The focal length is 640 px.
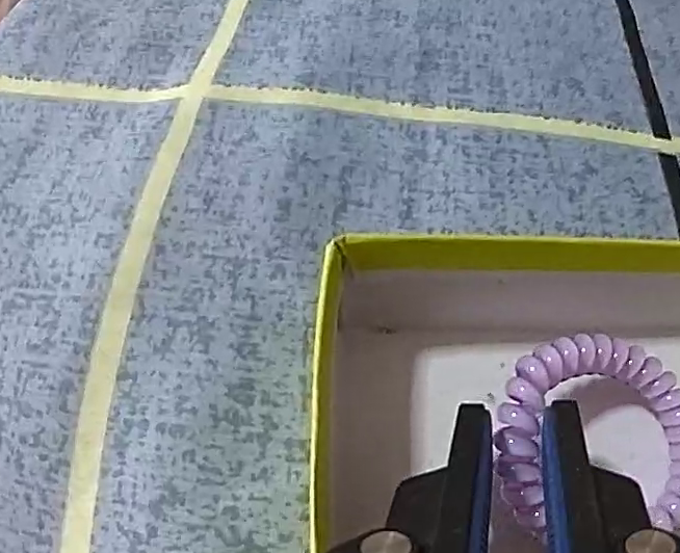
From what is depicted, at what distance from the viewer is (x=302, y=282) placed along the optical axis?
0.520ft

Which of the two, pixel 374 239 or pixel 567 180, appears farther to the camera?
pixel 567 180

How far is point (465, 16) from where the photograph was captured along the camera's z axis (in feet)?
0.734

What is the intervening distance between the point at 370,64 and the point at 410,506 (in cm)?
15.6

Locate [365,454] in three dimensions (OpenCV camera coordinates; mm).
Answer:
(4, 38, 133)

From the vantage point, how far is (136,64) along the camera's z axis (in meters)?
0.204

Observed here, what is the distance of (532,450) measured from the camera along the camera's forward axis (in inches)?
4.94

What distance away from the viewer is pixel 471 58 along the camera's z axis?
0.688 ft

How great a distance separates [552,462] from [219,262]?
98 mm

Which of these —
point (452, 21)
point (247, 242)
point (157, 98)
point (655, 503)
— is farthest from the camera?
point (452, 21)

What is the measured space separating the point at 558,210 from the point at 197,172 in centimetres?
10.4

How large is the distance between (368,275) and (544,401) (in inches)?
1.88

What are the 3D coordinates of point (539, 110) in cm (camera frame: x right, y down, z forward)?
(6.3, -5.4, 19.6)

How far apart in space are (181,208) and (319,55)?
7.5 centimetres

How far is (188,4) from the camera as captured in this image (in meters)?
0.224

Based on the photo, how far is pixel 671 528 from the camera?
11.5cm

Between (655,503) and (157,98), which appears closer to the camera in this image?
(655,503)

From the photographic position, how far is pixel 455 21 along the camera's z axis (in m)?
0.222

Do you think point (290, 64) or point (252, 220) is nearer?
point (252, 220)

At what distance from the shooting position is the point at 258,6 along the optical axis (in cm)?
22.3

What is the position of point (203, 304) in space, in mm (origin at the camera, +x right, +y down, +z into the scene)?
(-34, 7, 154)

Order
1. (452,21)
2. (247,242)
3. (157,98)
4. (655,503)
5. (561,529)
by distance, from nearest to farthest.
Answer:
(561,529)
(655,503)
(247,242)
(157,98)
(452,21)

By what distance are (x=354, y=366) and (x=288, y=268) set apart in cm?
3.2
